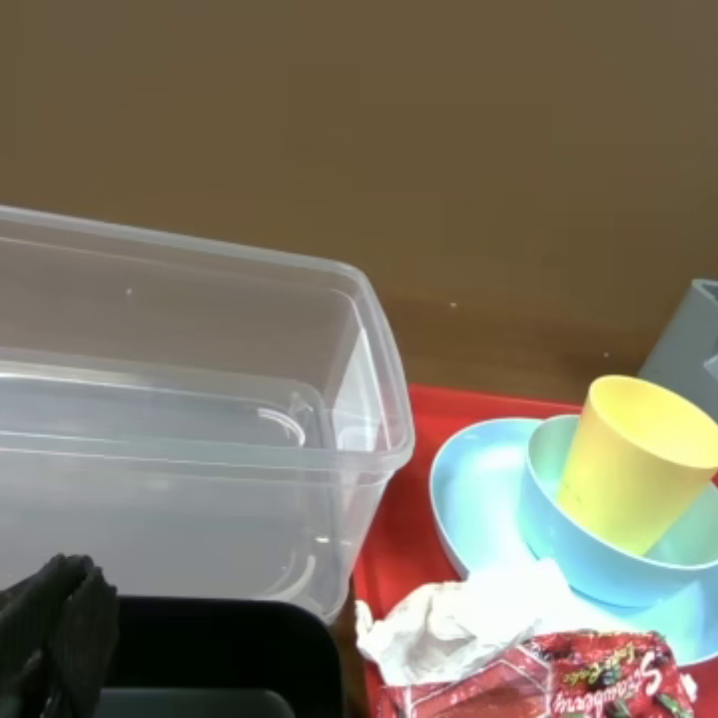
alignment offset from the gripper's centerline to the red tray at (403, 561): left 1.0 cm; down 16.1 cm
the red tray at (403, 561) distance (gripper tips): 24.0 cm
